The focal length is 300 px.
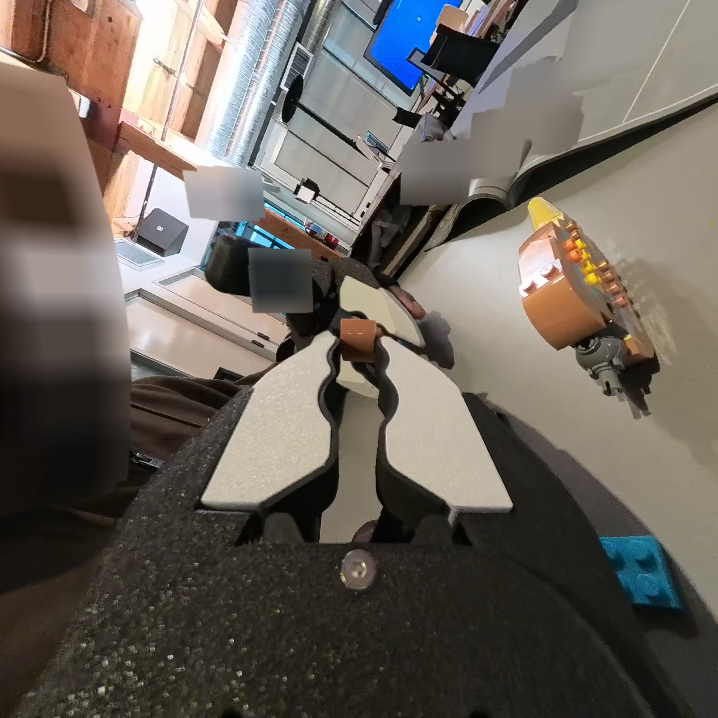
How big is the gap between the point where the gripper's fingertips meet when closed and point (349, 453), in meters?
0.206

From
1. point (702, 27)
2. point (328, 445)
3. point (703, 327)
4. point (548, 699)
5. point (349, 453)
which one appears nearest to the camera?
point (548, 699)

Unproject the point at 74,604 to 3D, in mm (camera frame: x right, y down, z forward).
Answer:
(-176, 151, 186)

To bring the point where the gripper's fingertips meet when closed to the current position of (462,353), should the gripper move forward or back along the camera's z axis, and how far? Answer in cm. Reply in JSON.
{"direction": "forward", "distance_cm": 7.6}

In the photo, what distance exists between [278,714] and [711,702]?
0.099 metres

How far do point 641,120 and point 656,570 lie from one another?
0.207m

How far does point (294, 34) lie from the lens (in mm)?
4161

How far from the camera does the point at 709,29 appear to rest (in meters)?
0.149

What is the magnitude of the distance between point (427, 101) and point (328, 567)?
522.5 centimetres

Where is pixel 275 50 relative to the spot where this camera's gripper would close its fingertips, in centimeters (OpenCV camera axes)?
(-112.1, -412.9, 389.8)

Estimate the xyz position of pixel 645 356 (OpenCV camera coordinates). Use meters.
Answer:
(0.097, -0.001, 0.102)

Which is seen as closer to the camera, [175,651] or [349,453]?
[175,651]

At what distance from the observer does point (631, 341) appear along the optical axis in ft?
0.337

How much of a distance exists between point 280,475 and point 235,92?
534.2 centimetres

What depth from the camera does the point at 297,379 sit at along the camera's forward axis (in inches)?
3.92

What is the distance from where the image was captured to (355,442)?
0.319 m

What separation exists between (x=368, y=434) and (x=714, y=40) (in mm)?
318

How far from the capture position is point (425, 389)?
96 mm

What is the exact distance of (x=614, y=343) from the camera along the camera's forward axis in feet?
0.322

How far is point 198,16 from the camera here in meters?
2.888

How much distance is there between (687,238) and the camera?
0.390 feet

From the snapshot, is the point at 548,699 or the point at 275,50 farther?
the point at 275,50

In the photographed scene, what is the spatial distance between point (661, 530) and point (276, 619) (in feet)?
0.357

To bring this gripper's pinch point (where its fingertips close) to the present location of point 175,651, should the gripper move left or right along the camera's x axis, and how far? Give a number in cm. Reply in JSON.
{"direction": "left", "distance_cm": 2.5}

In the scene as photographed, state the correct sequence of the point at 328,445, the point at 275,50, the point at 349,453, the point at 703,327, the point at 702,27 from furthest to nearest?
the point at 275,50 → the point at 349,453 → the point at 702,27 → the point at 703,327 → the point at 328,445

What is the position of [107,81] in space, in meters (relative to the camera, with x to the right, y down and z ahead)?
(-1.999, -2.207, 2.398)

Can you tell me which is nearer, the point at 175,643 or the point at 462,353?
the point at 175,643
